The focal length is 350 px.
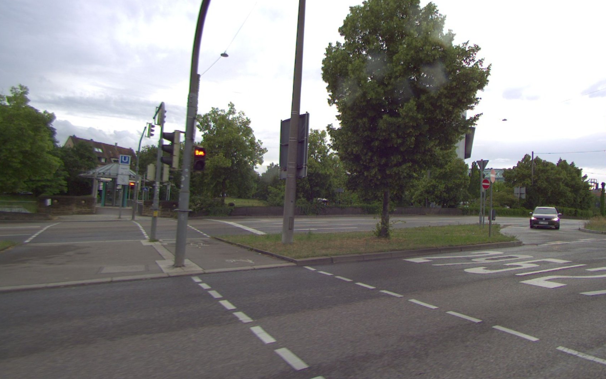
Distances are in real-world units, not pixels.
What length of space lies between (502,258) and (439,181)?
36.7 metres

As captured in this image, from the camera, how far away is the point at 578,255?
9.94m

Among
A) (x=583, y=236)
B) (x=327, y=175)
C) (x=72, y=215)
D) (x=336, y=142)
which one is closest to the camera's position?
(x=336, y=142)

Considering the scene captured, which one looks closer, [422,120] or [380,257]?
[380,257]

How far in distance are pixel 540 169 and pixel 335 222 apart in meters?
56.7

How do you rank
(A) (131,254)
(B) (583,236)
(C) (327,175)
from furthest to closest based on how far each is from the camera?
(C) (327,175) > (B) (583,236) > (A) (131,254)

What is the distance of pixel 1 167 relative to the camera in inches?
942

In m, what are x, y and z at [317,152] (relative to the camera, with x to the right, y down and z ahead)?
(1.53, -3.66, 36.51)

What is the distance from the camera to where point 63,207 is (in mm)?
28892

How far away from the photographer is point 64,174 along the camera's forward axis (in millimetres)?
79577

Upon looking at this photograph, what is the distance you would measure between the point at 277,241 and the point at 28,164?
21.9 metres

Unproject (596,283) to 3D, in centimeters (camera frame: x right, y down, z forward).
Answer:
(550, 170, 633)

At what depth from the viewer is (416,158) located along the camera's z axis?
43.5ft

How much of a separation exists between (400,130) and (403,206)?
30090 mm

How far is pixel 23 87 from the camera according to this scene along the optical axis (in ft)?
82.8

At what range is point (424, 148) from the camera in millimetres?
11956

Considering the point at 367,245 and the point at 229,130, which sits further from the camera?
the point at 229,130

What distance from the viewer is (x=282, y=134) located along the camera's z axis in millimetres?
13663

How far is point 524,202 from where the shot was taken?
5819 cm

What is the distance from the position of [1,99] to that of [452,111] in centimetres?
2937

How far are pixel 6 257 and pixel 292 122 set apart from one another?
891cm

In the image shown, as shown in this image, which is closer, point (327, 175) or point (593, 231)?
point (593, 231)

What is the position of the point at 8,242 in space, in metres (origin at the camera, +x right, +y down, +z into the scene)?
(-9.94, 1.70, 12.40)
